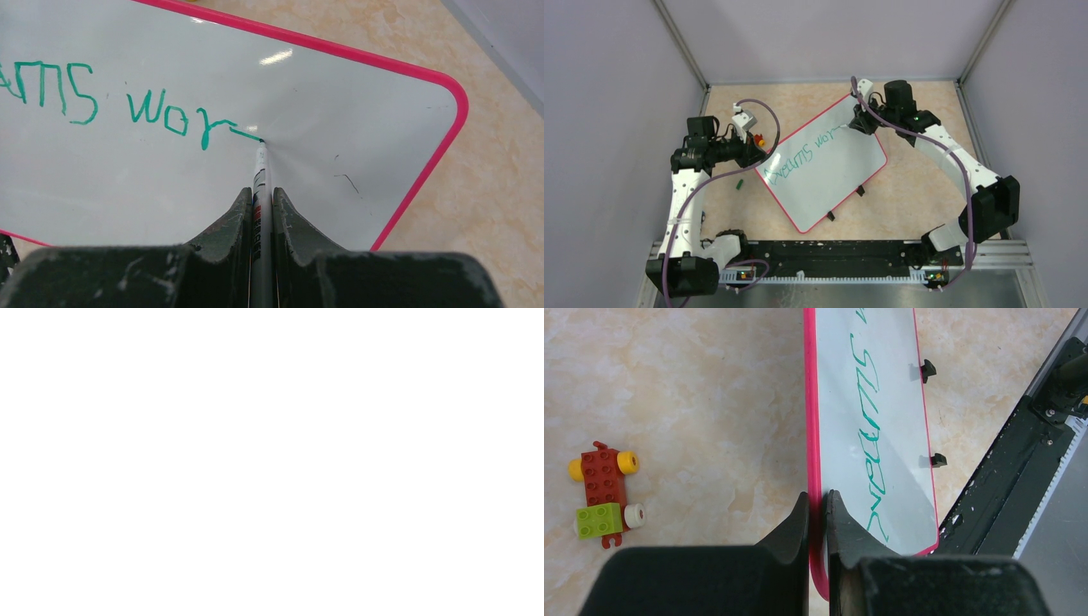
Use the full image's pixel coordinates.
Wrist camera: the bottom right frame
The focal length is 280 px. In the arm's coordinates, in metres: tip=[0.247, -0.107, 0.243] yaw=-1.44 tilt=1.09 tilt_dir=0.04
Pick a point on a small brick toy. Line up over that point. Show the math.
Small brick toy: pixel (604, 494)
Going straight down, the gripper lands at: (821, 498)
Offset right in the picture: about -0.211 m
Offset up in the picture: about 0.018 m
Picture right, in the arm's axes = (cos(yaw), sin(yaw)) = (cos(-1.44), sin(-1.44)) = (0.130, -0.991)
Picture up, in the arm's axes = (-sin(yaw), cos(yaw)) = (0.991, 0.130)
Move = offset right * picture right + offset up * picture up = -0.211 * (0.130, -0.991) + 0.018 * (0.991, 0.130) = (-0.010, 0.211) m
Goal = tip + move = (0.247, -0.107) + (-0.010, 0.211) = (0.237, 0.104) m
Length of the move = sqrt((-0.010)^2 + 0.211^2) = 0.211 m
Lined up before the move (within 0.02 m)? 0.211 >= 0.02, so no
